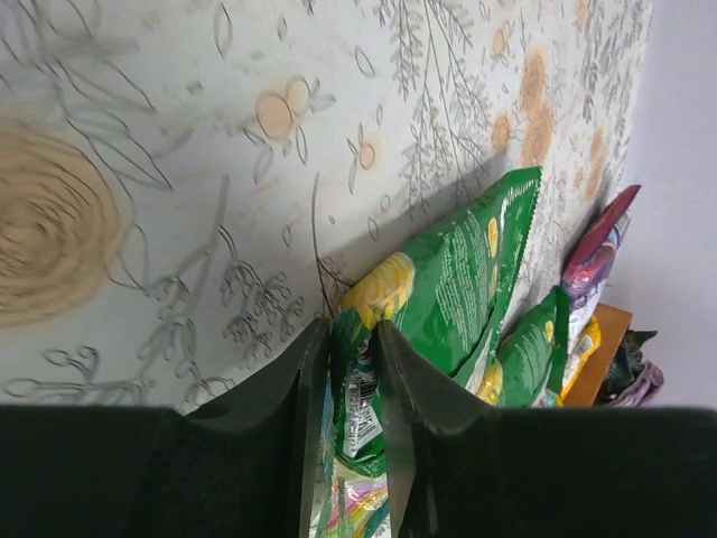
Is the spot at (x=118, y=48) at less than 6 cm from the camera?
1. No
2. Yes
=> 1. No
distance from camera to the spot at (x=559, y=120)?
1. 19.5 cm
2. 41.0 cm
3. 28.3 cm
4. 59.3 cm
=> 3. 28.3 cm
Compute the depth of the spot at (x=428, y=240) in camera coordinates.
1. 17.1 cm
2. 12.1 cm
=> 1. 17.1 cm
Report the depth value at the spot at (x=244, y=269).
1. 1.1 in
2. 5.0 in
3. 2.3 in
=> 2. 5.0 in
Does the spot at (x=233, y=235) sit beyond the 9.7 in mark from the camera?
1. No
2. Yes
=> 1. No
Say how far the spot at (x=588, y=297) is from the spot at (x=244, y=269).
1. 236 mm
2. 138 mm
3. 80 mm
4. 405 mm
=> 4. 405 mm
